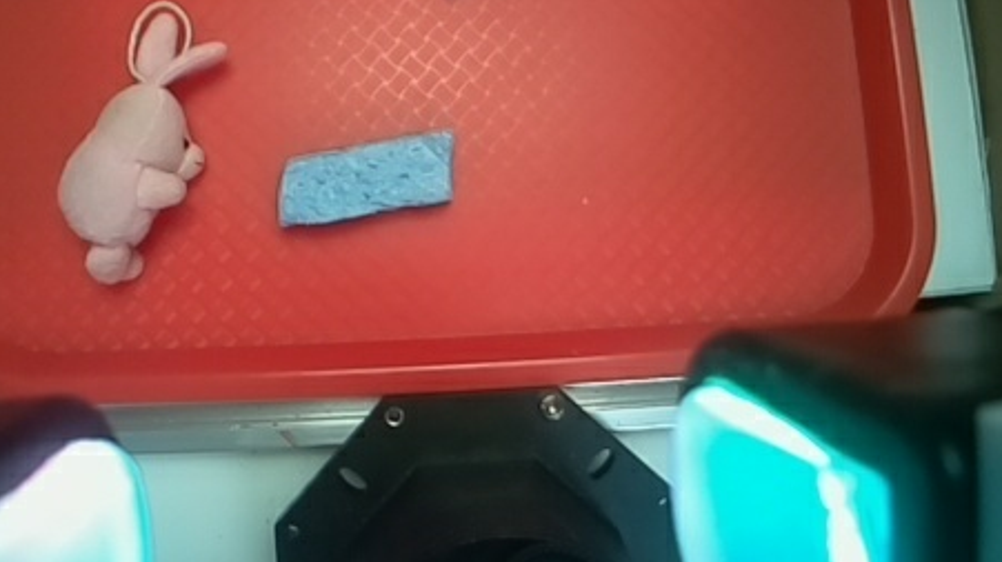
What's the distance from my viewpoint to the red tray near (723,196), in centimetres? About 29.3 cm.
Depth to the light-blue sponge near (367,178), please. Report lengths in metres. About 0.270 m.
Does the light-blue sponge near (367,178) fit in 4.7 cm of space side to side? Yes.
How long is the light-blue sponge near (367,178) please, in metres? About 0.064 m.
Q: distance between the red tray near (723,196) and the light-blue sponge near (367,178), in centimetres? About 14.3 cm.
